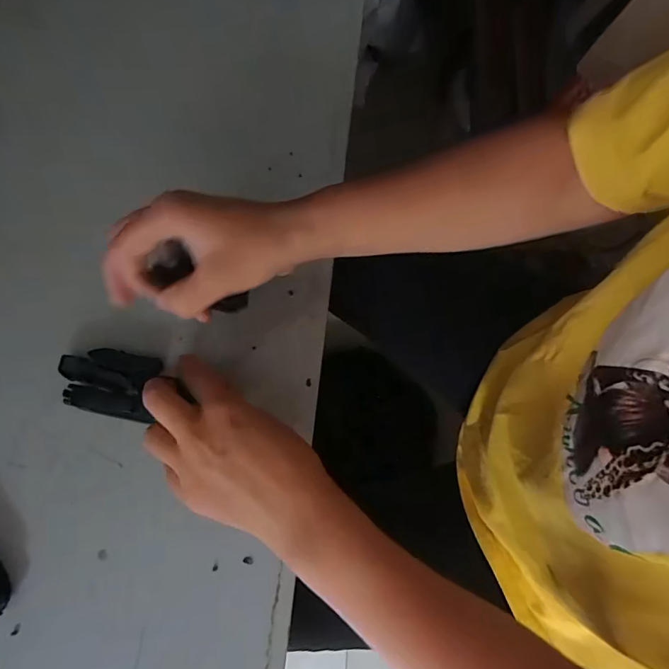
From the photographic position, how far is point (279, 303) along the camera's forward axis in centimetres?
35.0

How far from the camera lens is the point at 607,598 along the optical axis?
0.245m

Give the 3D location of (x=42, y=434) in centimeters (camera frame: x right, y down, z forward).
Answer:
(-21.5, 7.4, 30.7)

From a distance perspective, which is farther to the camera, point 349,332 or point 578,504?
point 349,332

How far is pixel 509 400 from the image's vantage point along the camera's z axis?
36.7cm

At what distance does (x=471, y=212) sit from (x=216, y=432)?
0.687 feet

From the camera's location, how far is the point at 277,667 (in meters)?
0.270

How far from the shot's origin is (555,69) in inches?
39.87

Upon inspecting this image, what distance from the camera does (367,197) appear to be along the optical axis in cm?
27.7

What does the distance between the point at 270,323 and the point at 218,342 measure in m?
0.043

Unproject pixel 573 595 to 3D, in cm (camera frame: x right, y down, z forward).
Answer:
(15.2, 16.8, 28.0)

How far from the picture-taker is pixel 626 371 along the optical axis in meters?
0.227

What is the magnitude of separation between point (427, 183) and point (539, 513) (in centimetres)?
24.0

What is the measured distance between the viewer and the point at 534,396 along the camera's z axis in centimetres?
33.6

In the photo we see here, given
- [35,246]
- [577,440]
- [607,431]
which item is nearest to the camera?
[607,431]

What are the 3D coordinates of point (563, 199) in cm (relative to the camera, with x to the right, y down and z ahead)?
(14.6, -8.5, 30.3)

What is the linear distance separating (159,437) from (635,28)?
0.548m

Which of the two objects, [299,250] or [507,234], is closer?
[299,250]

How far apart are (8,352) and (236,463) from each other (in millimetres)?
218

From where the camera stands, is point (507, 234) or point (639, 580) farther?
point (507, 234)

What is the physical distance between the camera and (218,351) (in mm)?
334

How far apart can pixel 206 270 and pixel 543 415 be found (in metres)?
0.248

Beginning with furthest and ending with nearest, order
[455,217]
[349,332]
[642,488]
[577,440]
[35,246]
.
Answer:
[349,332] → [35,246] → [455,217] → [577,440] → [642,488]
